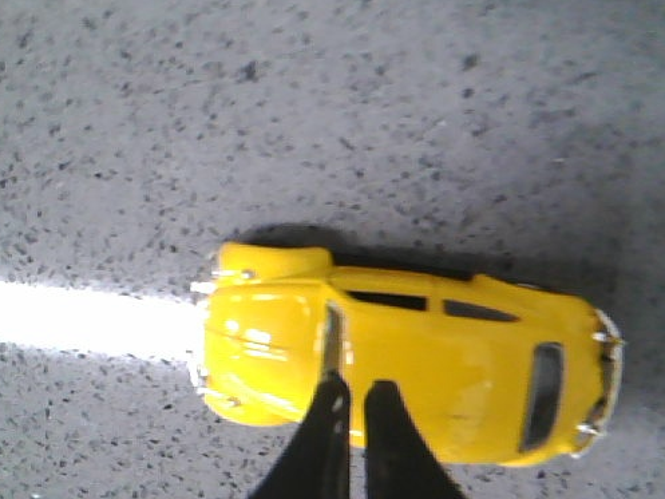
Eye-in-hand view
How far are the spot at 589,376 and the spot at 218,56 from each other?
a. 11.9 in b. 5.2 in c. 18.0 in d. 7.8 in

b.

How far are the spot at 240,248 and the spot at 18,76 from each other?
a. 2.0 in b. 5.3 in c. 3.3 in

c.

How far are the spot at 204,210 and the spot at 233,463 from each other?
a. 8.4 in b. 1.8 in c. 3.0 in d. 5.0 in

c.

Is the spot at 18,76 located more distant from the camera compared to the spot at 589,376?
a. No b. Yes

b.

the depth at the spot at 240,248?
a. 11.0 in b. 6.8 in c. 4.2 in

b.

